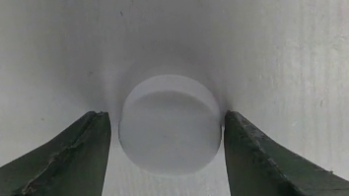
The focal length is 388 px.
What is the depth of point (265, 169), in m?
0.09
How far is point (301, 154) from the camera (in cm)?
15.3
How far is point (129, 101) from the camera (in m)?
0.14
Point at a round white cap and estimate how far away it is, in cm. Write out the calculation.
Location: (170, 126)
Opposite edges: (164, 175), (178, 74)
Apparent size = √((178 − 164)² + (175 − 74)²) = 102 px
Actual size ≈ 3.8 cm
Distance from the camera = focal length × actual size ÷ apparent size = 388 × 3.8 ÷ 102 = 14.5 cm
